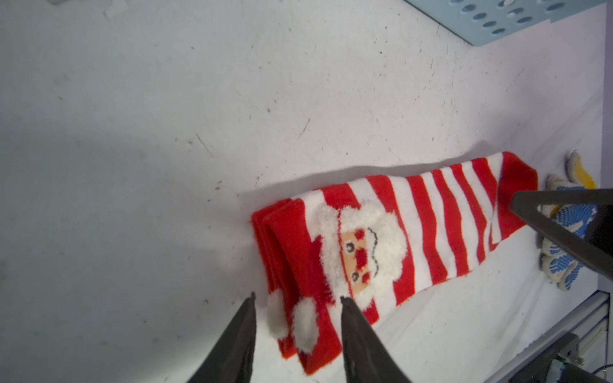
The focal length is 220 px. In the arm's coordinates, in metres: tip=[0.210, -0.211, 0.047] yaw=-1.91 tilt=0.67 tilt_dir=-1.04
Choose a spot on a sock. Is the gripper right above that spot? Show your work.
Sock: at (369, 240)
Spot straight below the gripper: (301, 309)
Offset right in the image ≈ 0.047 m
Offset up in the image ≈ 0.024 m
Image right, in the arm's axes = (cos(yaw), sin(yaw)) = (cos(-1.91), sin(-1.91)) = (-0.333, -0.943)
Image up, in the arm's axes = (-sin(yaw), cos(yaw)) = (0.943, -0.333)
Move = offset right * image right + offset up * image up = 0.047 * (-0.333, -0.943) + 0.024 * (0.943, -0.333) = (0.007, -0.052) m
Goal = tip + move = (0.210, -0.211) + (0.007, -0.052) = (0.217, -0.263) m
Distance to move = sqrt(0.007^2 + (-0.052)^2) = 0.052 m
Lined up (within 0.02 m)? 0.052 >= 0.02, so no
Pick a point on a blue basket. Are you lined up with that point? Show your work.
Blue basket: at (482, 20)
Spot straight below the gripper: (301, 309)
Offset right in the image ≈ 0.155 m
Offset up in the image ≈ 0.173 m
Image right, in the arm's axes = (cos(yaw), sin(yaw)) = (cos(-1.91), sin(-1.91)) = (-0.333, -0.943)
Image up, in the arm's axes = (-sin(yaw), cos(yaw)) = (0.943, -0.333)
Move = offset right * image right + offset up * image up = 0.155 * (-0.333, -0.943) + 0.173 * (0.943, -0.333) = (0.112, -0.204) m
Goal = tip + move = (0.210, -0.211) + (0.112, -0.204) = (0.322, -0.415) m
Distance to move = sqrt(0.112^2 + (-0.204)^2) = 0.233 m
Lined up (within 0.02 m)? 0.233 >= 0.02, so no
